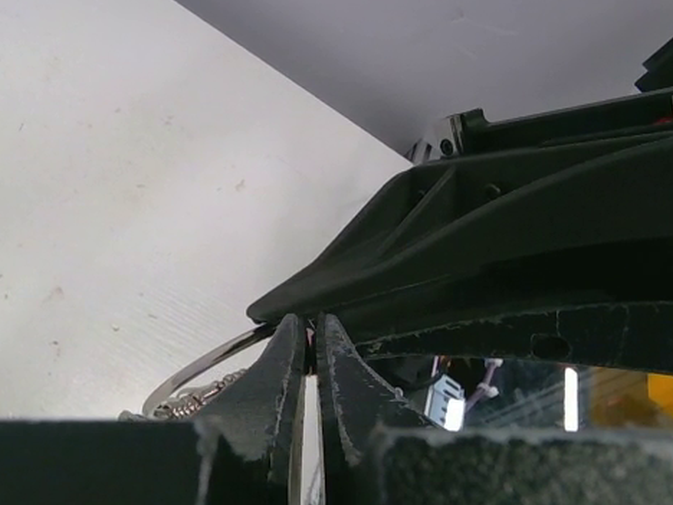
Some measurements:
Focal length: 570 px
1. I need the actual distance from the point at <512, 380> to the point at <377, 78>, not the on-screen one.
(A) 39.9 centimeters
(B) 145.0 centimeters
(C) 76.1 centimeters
A
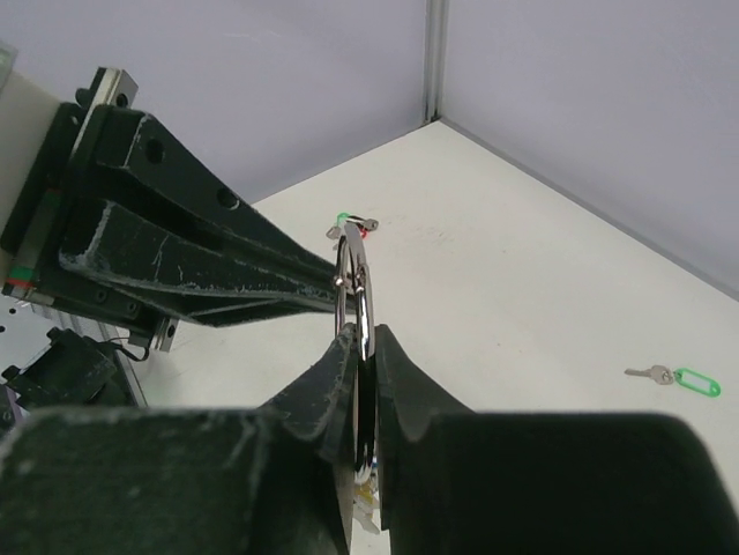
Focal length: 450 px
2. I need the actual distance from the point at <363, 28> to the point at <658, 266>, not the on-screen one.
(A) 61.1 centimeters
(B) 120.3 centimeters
A
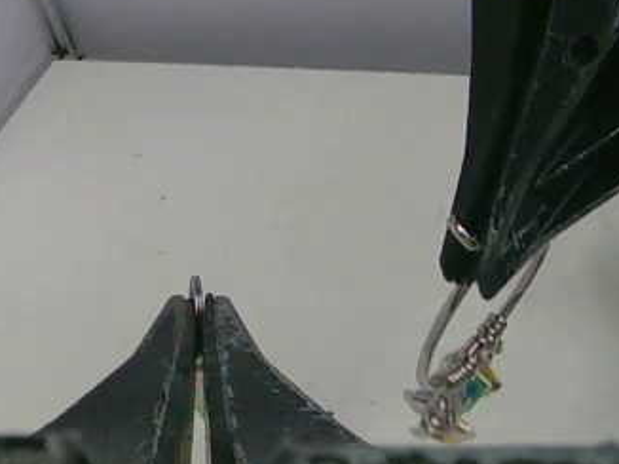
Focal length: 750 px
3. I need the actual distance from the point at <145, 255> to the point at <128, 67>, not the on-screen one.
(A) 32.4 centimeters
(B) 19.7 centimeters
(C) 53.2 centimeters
A
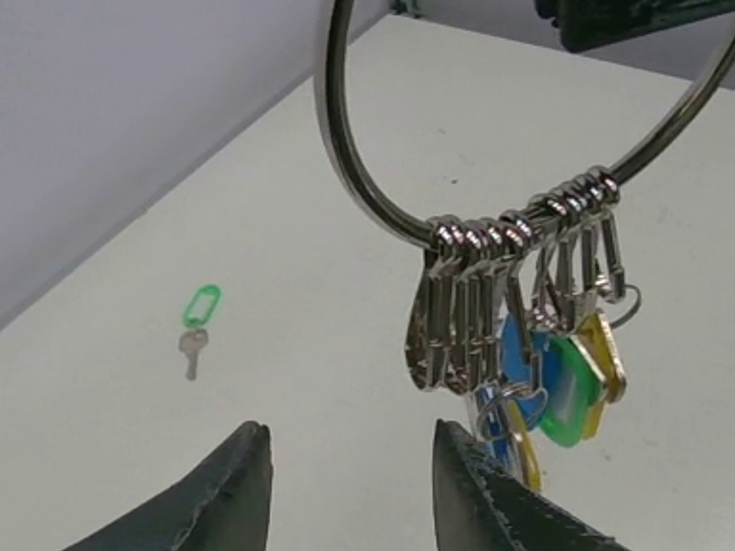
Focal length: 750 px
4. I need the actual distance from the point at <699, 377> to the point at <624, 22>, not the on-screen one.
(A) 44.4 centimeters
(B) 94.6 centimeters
A
